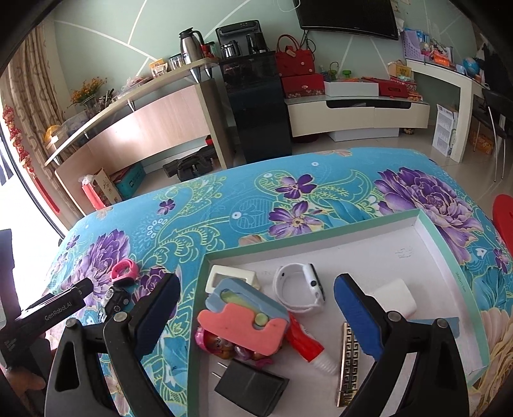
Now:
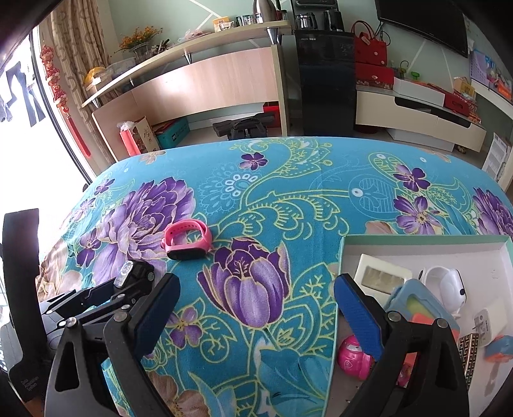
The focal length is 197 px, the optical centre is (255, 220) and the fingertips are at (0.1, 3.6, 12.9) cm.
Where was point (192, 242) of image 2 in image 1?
[128, 274]
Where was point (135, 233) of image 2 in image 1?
[96, 274]
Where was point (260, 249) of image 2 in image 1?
[165, 272]
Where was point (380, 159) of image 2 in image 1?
[265, 179]
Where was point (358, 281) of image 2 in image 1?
[207, 285]
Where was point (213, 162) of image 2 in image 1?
[141, 213]
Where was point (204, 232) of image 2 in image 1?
[131, 267]
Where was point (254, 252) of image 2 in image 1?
[162, 275]
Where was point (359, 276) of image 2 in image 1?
[210, 280]
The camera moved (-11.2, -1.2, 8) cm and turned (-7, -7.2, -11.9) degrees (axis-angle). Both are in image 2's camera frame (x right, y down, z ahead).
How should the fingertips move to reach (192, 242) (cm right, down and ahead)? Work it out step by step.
Same point in image 1: (128, 274)
Lens distortion: too large to triangulate
Depth ≈ 21.6 cm
Right of the camera ≈ -7.2 cm
Down from the camera ≈ 2.5 cm
Offset = (right, down, depth) − fingertips = (-7.2, 2.5, 21.6) − (0.1, 3.6, 12.9) = (-7.3, -1.1, 8.7) cm
Between the fingers? no
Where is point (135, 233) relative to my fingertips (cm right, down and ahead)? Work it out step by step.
Same point in image 1: (96, 274)
Lens distortion: too large to triangulate
Depth ≈ 24.2 cm
Right of the camera ≈ -17.2 cm
Down from the camera ≈ 1.8 cm
Offset = (right, down, depth) − fingertips = (-17.2, 1.8, 24.2) − (0.1, 3.6, 12.9) = (-17.3, -1.8, 11.3) cm
Between the fingers? no
